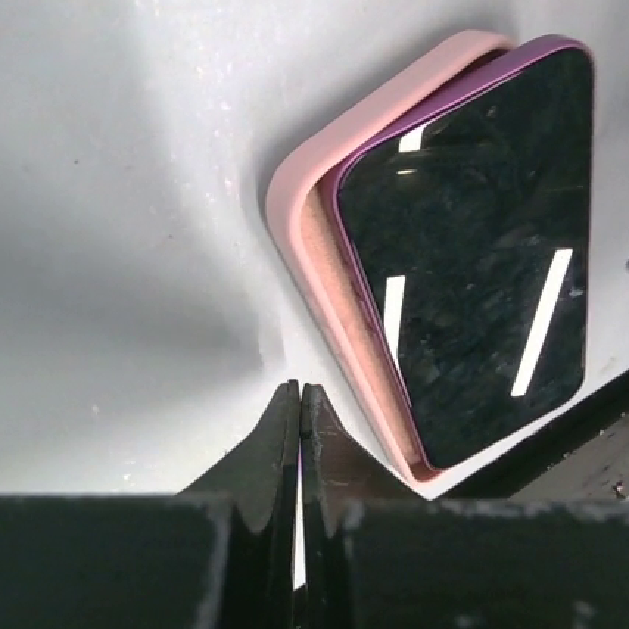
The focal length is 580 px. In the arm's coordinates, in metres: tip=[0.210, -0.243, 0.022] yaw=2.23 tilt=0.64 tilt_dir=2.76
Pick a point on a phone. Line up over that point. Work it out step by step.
Phone: at (458, 209)
Where the gripper would land: (275, 374)
Gap right in the picture ≈ 0.042 m
Gap up in the picture ≈ 0.045 m
Picture right, in the arm's axes = (cos(yaw), sin(yaw)) = (cos(2.23), sin(2.23)) = (-0.612, 0.790)
Picture up, in the arm's axes = (-sin(yaw), cos(yaw)) = (-0.790, -0.612)
Move = gap right × picture right + gap up × picture up = 0.042 × (-0.612, 0.790) + 0.045 × (-0.790, -0.612) = (-0.061, 0.006) m
Target = tip + move = (0.210, -0.243) + (-0.061, 0.006) = (0.149, -0.237) m
Length of the move = √((-0.061)² + 0.006²) = 0.061 m
Lined up to begin with (within 0.02 m)? 0.061 ≥ 0.02, so no
